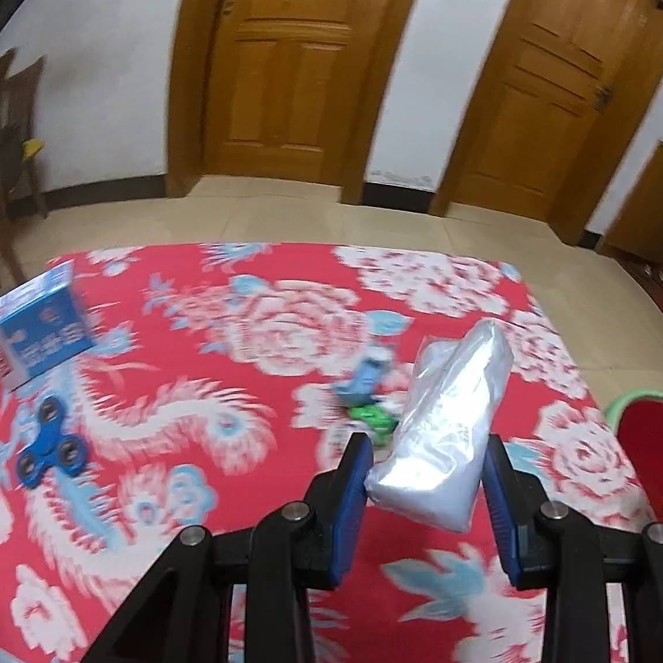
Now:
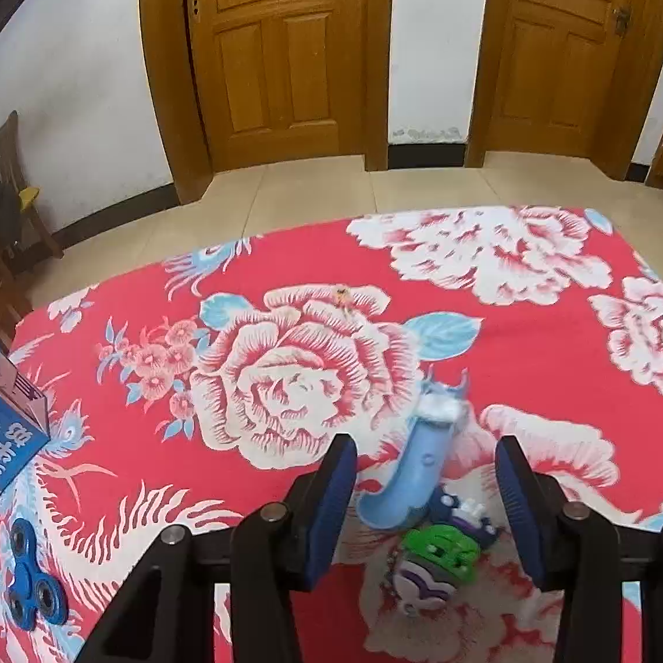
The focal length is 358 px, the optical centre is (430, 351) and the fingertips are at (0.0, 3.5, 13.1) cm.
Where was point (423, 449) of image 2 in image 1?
[364, 376]
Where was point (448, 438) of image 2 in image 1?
[378, 373]
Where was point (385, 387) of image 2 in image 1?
[347, 343]
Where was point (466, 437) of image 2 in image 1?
[389, 374]
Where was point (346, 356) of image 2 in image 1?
[327, 324]
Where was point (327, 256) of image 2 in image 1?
[320, 266]
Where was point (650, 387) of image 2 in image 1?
[515, 374]
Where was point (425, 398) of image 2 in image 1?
[371, 348]
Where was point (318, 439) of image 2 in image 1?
[308, 363]
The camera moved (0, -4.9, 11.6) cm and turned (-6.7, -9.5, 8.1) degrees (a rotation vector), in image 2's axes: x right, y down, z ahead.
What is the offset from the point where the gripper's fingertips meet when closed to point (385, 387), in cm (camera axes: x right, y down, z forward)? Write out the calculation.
Same point in image 1: (347, 343)
Lens distortion: small
Corrected for the turn = (347, 343) rotated by (6.7, 9.5, -8.1) degrees = (404, 309)
Parallax in y = 309 - 387 = -78 px
Pixels from centre = 309 - 351 = -42 px
Depth = (focal length * move down - pixels from centre * move ahead) / parallax = (358 * (-4.9) - (-42) * 11.6) / (-78) = (-1754.2 - (-487.2)) / (-78) = -1267 / (-78) = 16.2 cm
Right of the camera = (x - centre x) * depth / focal length = (385 - 430) * 16.2 / 358 = -2.0 cm
Down from the camera = (y - centre y) * depth / focal length = (387 - 351) * 16.2 / 358 = 1.6 cm
Offset = (right, down, depth) - fingertips = (-2.0, 1.6, 16.2) - (0.0, 3.5, 13.1) = (-2.0, -1.9, 3.1) cm
Would closing now pinch that exact spot? no
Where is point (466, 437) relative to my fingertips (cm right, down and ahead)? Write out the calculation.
Same point in image 1: (389, 374)
Lens distortion: small
Corrected for the turn = (389, 374) rotated by (6.7, 9.5, -8.1) degrees = (449, 333)
Parallax in y = 333 - 437 = -104 px
Pixels from centre = 333 - 351 = -18 px
Depth = (focal length * move down - pixels from centre * move ahead) / parallax = (358 * (-4.9) - (-18) * 11.6) / (-104) = (-1754.2 - (-208.8)) / (-104) = -1545.4 / (-104) = 14.9 cm
Right of the camera = (x - centre x) * depth / focal length = (466 - 430) * 14.9 / 358 = 1.5 cm
Down from the camera = (y - centre y) * depth / focal length = (437 - 351) * 14.9 / 358 = 3.6 cm
Offset = (right, down, depth) - fingertips = (1.5, 3.6, 14.9) - (0.0, 3.5, 13.1) = (1.5, 0.1, 1.8) cm
Would closing now pinch that exact spot? no
